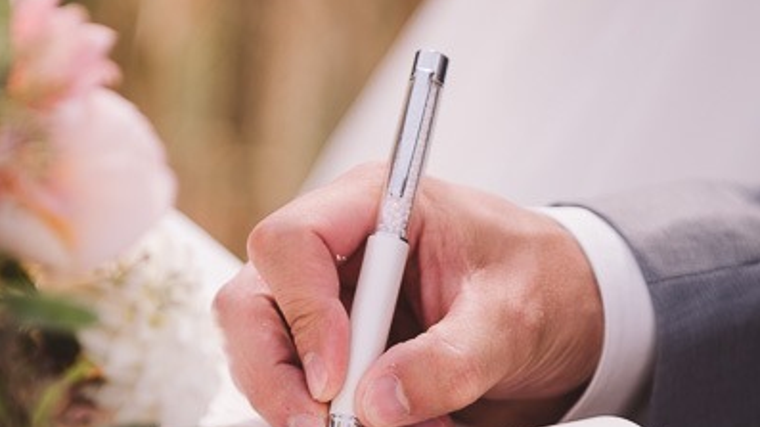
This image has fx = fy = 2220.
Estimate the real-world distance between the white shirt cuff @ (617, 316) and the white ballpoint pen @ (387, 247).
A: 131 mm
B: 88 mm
B
